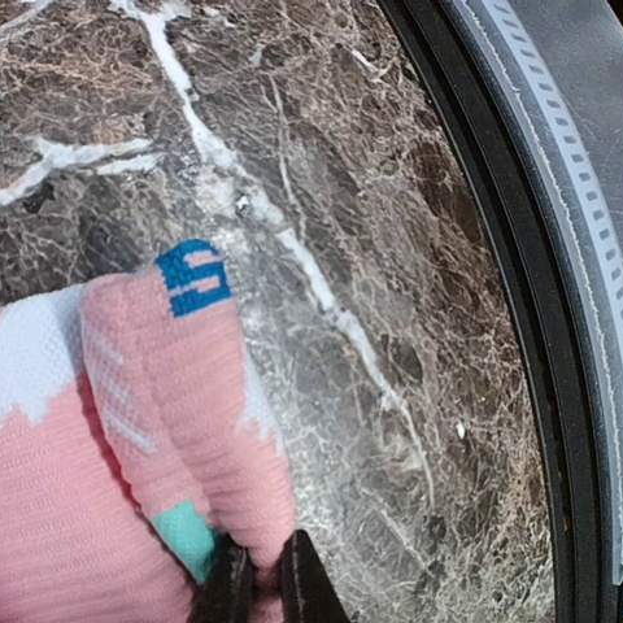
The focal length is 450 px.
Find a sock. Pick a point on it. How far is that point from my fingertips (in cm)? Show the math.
Where the fingertips would meet: at (267, 549), depth ≈ 9.2 cm
Sock: at (191, 428), depth ≈ 7.8 cm
Forward = object depth − fingertip depth = 7.8 − 9.2 = -1.4 cm
Right of the fingertips ≈ -1.4 cm
Down from the fingertips ≈ -3.3 cm
Total distance = √(forward² + right² + down²) = √((-1.4)² + (-1.4)² + (-3.3)²) = 3.8 cm
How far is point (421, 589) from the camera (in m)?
0.117
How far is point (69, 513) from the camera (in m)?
0.079
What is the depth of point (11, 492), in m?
0.076
